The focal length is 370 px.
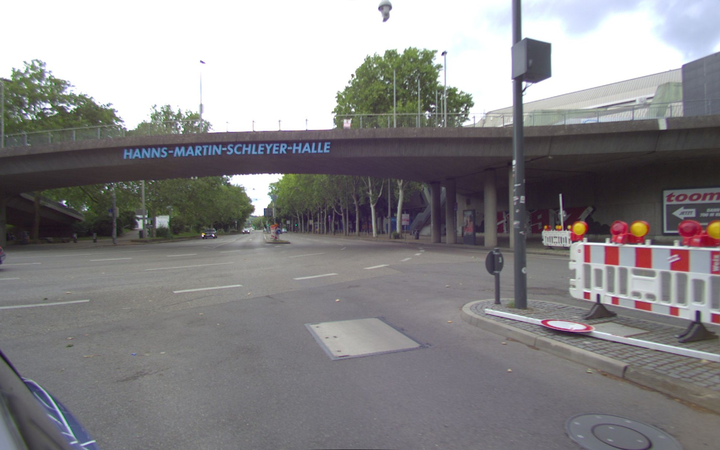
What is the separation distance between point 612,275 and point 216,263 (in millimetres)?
11950

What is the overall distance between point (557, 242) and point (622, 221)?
8433mm

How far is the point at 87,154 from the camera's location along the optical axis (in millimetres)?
22771

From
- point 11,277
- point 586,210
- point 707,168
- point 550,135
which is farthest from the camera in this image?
point 586,210

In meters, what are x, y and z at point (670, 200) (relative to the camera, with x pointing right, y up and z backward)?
(19.20, 1.37, -22.71)

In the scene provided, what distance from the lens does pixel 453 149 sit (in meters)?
21.5

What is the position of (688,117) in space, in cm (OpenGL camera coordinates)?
(1633, 503, -1828)

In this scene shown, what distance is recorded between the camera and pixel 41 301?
6.61 meters

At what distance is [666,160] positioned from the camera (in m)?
22.9

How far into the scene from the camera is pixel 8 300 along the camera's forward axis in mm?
6583

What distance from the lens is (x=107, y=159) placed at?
75.9 ft

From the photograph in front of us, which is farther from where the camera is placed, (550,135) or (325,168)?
(325,168)

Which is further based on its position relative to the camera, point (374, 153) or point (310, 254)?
point (374, 153)

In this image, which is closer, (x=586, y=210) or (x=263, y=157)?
(x=263, y=157)

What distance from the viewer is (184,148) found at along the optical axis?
22.2 metres

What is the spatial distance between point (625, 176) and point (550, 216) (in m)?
6.84

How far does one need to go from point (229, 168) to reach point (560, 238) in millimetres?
21687

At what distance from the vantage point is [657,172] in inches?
912

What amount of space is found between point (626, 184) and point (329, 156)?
65.2ft

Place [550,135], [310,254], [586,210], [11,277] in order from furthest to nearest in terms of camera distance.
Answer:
[586,210] > [550,135] > [310,254] > [11,277]

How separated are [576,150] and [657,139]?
363 cm

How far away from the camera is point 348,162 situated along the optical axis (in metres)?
24.6

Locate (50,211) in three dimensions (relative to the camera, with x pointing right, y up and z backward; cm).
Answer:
(-3670, 143, -4517)
